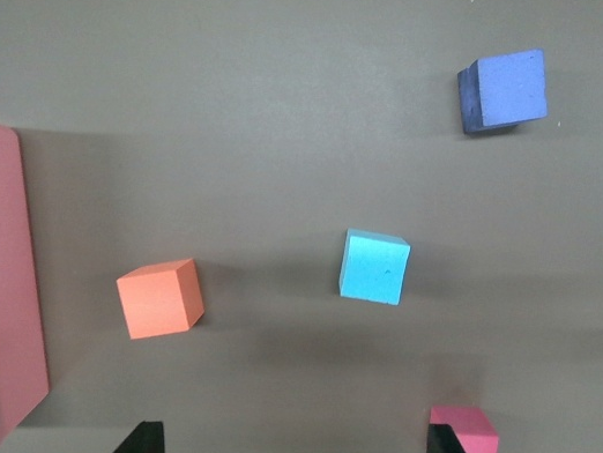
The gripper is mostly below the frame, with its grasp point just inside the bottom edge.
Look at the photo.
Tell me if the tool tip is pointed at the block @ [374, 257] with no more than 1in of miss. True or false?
False
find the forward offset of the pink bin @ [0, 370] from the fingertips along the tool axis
10in
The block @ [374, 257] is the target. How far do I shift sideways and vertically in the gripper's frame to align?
2in right and 2in up
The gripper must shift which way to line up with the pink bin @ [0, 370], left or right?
Left
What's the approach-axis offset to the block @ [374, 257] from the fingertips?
11in
